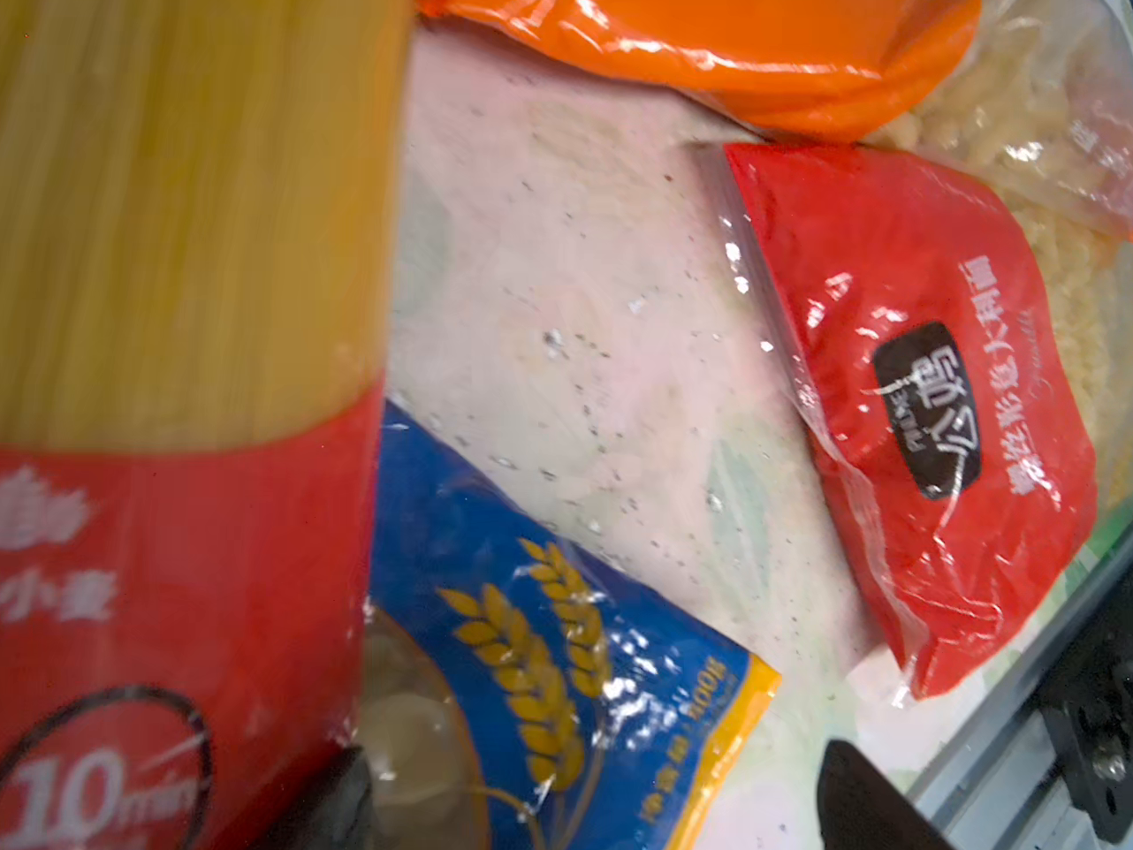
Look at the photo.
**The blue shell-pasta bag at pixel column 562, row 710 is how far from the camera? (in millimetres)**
approx. 113 millimetres

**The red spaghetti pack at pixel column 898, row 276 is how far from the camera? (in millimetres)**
approx. 187 millimetres

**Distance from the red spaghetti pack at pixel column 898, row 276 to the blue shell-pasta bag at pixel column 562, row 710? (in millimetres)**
approx. 158 millimetres

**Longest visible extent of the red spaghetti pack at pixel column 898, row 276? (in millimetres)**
approx. 157 millimetres

